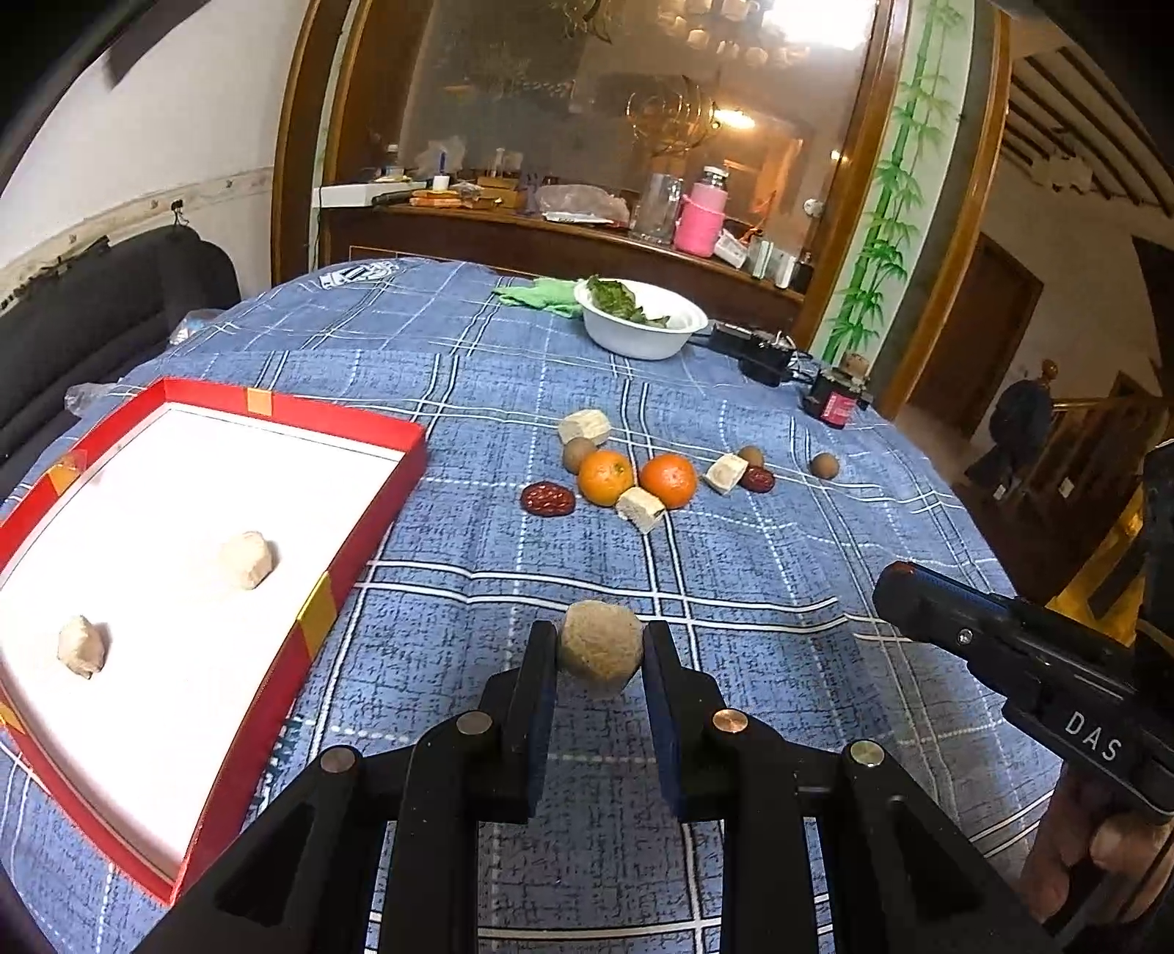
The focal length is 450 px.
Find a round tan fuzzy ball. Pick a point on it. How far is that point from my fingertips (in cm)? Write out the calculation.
Where the fingertips would meet: pixel (589, 639), depth ~ 13.1 cm
Round tan fuzzy ball: pixel (601, 644), depth ~ 11.0 cm
Forward = object depth - fingertip depth = 11.0 - 13.1 = -2.1 cm
Right of the fingertips ~ 0.3 cm
Down from the fingertips ~ -0.4 cm
Distance = sqrt(forward**2 + right**2 + down**2) = sqrt((-2.1)**2 + 0.3**2 + (-0.4)**2) = 2.2 cm
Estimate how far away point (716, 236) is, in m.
0.721
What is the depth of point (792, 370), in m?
0.517
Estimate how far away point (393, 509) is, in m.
0.218
